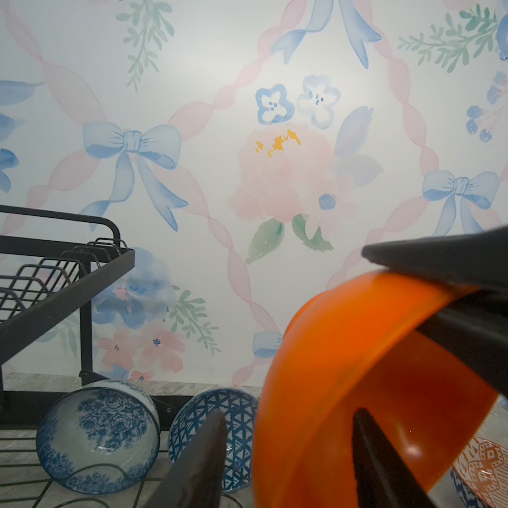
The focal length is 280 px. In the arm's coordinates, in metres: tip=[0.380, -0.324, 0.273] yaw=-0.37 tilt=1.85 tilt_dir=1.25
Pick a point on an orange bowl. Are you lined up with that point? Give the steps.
Orange bowl: pixel (328, 396)
Spot straight below the gripper: (287, 426)
Error right in the image ≈ 0.004 m
Error up in the image ≈ -0.025 m (as if seen from straight overhead; perspective puts the point's pixel above the landing spot)
Image right, in the arm's axes = (cos(yaw), sin(yaw)) = (cos(-0.37), sin(-0.37)) = (0.932, -0.362)
Image up, in the arm's axes = (-sin(yaw), cos(yaw)) = (0.362, 0.932)
Move = error right × image right + error up × image up = 0.004 × (0.932, -0.362) + (-0.025) × (0.362, 0.932) = (-0.005, -0.025) m
Goal = tip + move = (0.380, -0.324) + (-0.005, -0.025) = (0.375, -0.349) m
Distance to move = √((-0.005)² + (-0.025)²) = 0.025 m
Lined up (within 0.02 m)? 0.025 ≥ 0.02, so no
